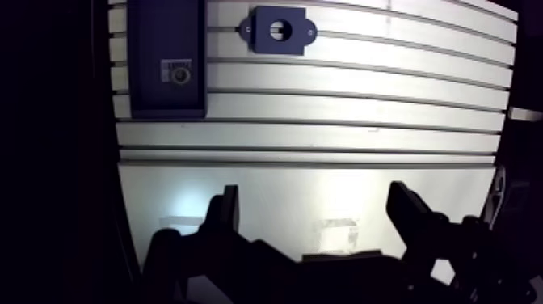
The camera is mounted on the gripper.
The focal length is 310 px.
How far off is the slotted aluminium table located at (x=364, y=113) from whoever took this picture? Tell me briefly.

The depth is 51.7 centimetres.

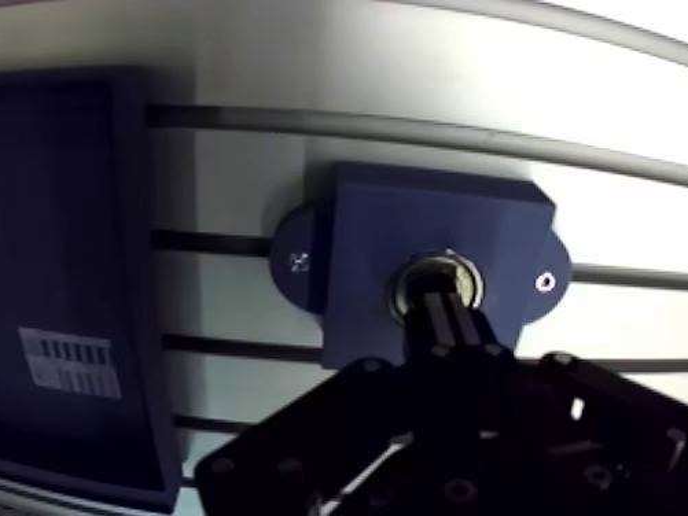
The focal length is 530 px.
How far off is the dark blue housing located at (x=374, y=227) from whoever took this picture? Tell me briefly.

The depth is 17.5 centimetres.

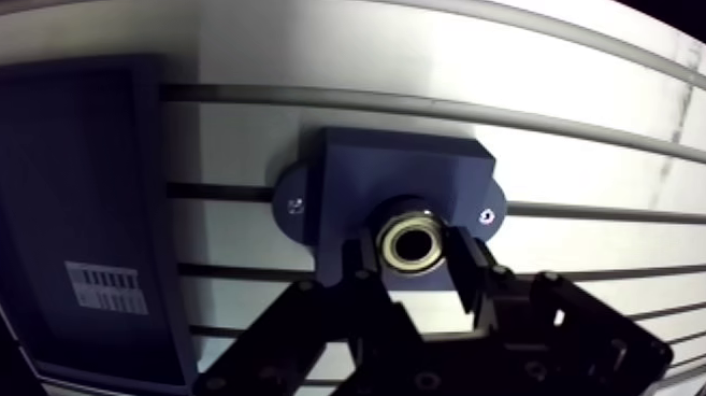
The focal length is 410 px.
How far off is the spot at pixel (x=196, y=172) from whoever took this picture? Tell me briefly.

The depth is 18.9 centimetres.

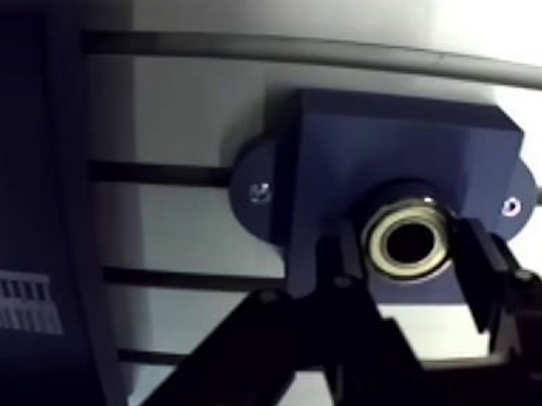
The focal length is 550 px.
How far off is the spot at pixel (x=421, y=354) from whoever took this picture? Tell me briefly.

The depth is 25.1 centimetres.

